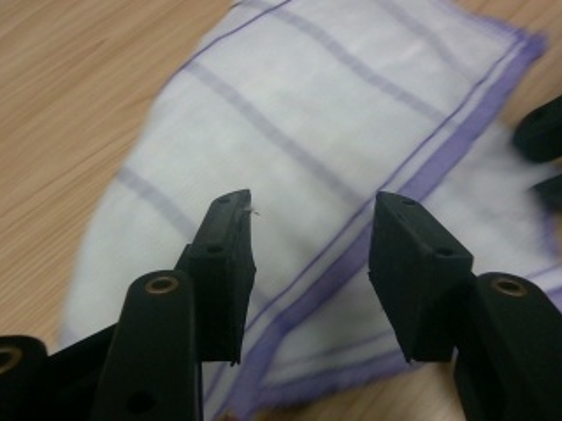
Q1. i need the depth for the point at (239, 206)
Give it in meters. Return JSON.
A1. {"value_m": 0.097}

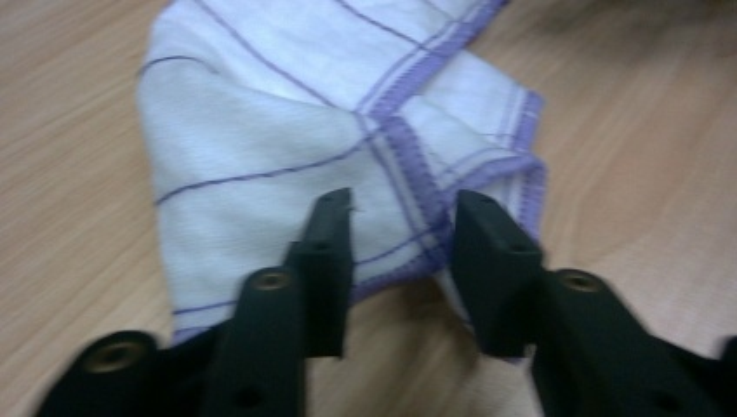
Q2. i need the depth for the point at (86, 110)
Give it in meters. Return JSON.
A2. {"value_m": 0.178}

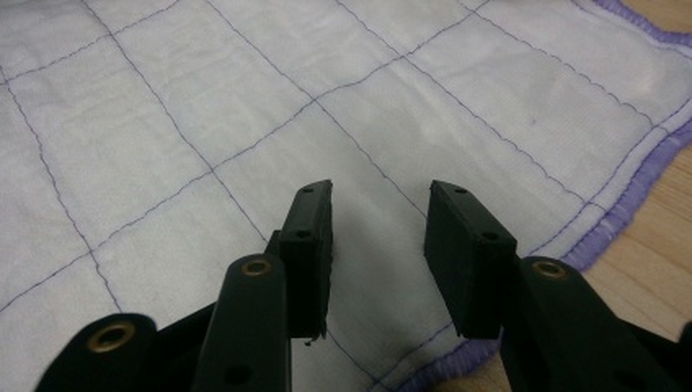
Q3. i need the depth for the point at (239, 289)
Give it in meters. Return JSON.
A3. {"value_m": 0.062}

